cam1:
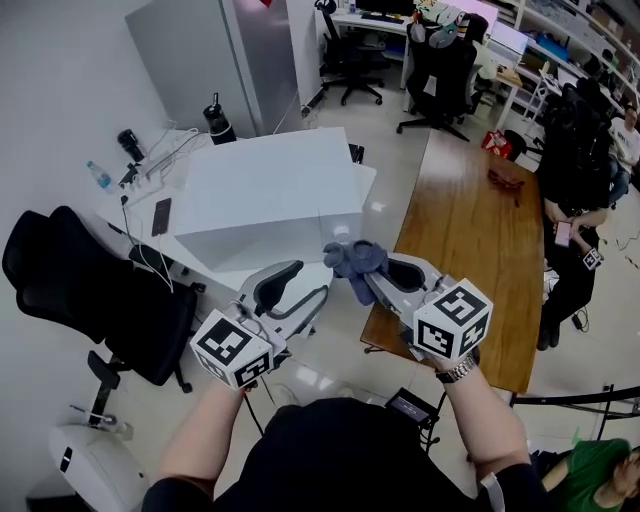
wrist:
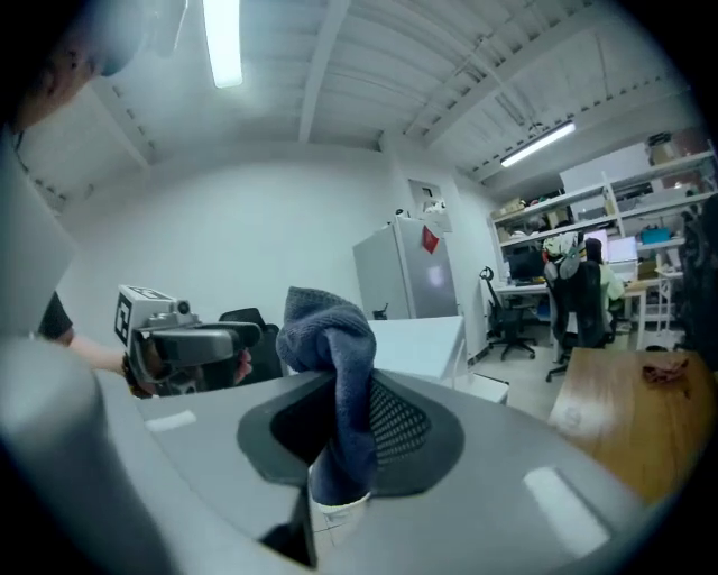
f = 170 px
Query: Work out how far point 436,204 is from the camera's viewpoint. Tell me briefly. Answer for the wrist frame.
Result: Around 1.65 m.
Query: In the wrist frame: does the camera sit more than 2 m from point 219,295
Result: Nope
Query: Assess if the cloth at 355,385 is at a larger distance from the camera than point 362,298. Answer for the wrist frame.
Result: Nope
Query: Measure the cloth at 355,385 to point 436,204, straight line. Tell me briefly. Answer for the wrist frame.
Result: Looks like 2.01 m.
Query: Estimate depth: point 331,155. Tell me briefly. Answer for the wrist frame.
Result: I'd estimate 1.49 m.
